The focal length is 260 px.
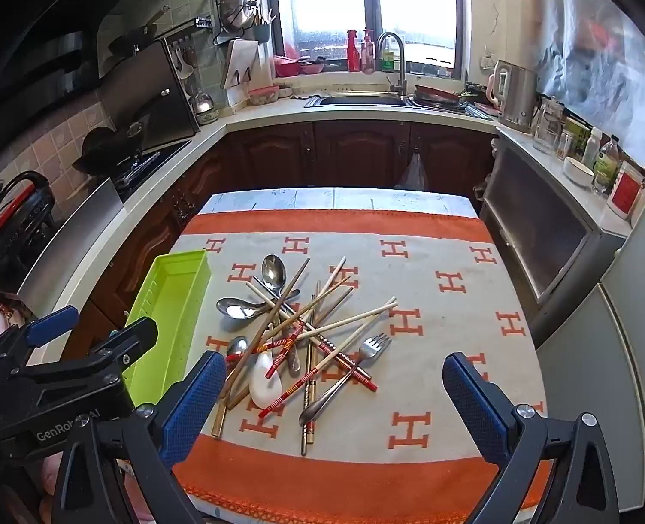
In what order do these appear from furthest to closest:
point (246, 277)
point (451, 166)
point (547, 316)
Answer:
point (451, 166) → point (547, 316) → point (246, 277)

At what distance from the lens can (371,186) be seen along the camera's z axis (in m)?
1.064

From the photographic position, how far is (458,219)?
50.3 centimetres

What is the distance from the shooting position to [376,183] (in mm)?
1053

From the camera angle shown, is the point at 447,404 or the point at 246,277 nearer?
the point at 447,404

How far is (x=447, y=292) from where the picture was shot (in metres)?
0.376

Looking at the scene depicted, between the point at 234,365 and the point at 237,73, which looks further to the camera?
the point at 237,73

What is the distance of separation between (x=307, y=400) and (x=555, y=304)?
0.720 m

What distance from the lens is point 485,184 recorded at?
3.110 feet

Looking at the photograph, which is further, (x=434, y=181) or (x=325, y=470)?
(x=434, y=181)

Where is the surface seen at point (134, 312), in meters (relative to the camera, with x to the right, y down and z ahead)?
(-0.311, 0.075, 0.348)

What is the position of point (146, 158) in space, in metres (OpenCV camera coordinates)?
(-0.617, -0.374, 0.723)

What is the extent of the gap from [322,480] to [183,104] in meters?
1.115

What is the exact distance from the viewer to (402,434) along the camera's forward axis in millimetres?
241

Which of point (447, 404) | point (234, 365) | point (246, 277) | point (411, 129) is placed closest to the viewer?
point (447, 404)

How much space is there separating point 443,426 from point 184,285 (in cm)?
46.2

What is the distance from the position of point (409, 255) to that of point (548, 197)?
0.547 m

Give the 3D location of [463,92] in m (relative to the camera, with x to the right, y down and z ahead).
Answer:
(0.629, -0.798, 0.902)

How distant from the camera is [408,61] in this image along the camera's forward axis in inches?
43.06

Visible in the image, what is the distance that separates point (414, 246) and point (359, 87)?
119.9 cm

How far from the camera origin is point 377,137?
91.5cm

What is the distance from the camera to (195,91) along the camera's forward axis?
3.022 ft

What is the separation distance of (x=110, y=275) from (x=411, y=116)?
104.3 cm
